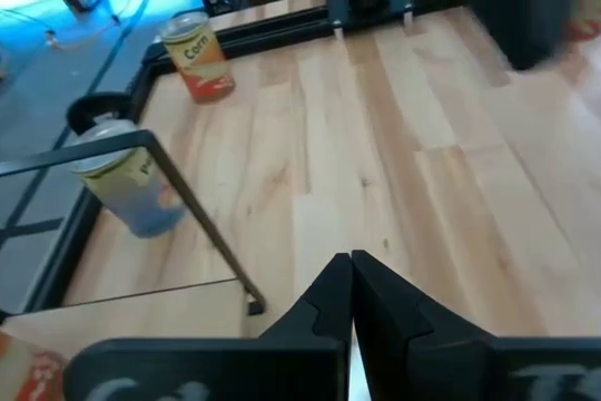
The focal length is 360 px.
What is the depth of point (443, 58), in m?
0.474
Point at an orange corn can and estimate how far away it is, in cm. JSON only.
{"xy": [189, 39], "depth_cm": 45.0}
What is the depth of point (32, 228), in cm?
163.6
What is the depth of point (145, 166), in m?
0.331
